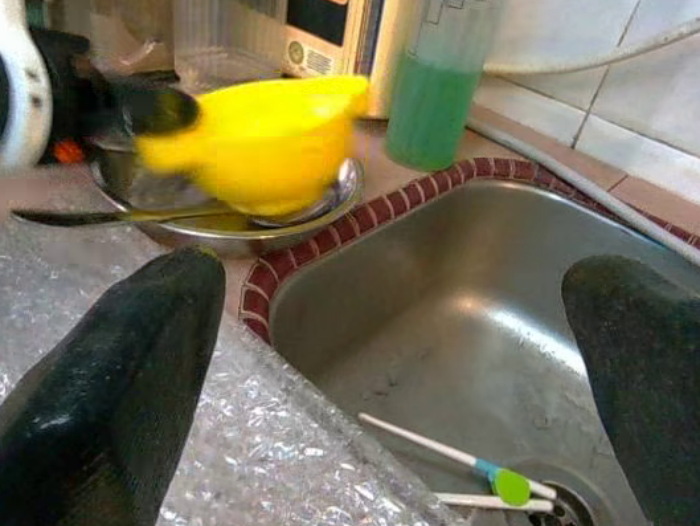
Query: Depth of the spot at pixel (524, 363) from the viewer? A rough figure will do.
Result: 48 centimetres
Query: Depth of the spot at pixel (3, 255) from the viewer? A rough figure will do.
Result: 24 centimetres
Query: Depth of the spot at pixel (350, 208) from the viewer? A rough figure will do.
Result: 34 centimetres
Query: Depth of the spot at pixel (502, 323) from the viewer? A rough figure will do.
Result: 50 centimetres
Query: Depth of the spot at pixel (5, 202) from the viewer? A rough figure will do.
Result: 30 centimetres
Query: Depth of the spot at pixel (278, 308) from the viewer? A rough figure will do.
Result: 30 centimetres
